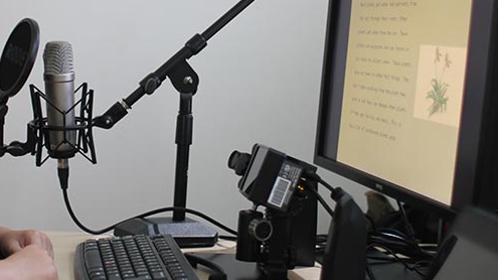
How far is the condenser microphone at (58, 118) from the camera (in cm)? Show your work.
Opposite edges: (58, 41), (64, 180)
Actual size across the view ≈ 22.5 cm
Size in the image = √((64 - 58)² + (180 - 41)²) = 139 px
Focal length ≈ 790 px
Depth = focal length · actual size / size in the image = 790 · 22.5 / 139 = 127.9 cm
